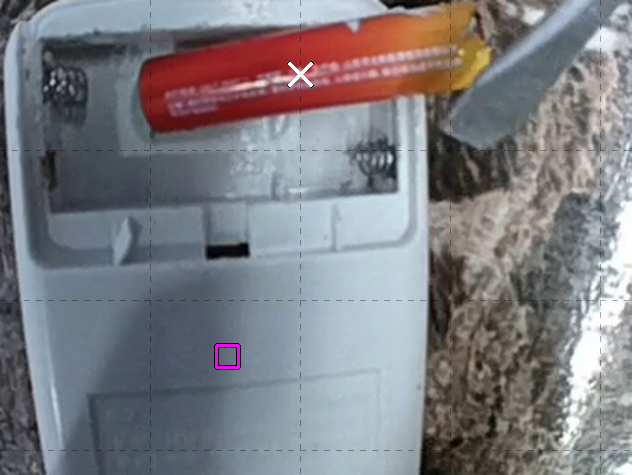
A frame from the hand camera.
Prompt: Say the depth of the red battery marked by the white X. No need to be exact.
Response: 3 in

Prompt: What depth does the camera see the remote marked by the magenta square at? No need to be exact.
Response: 3 in

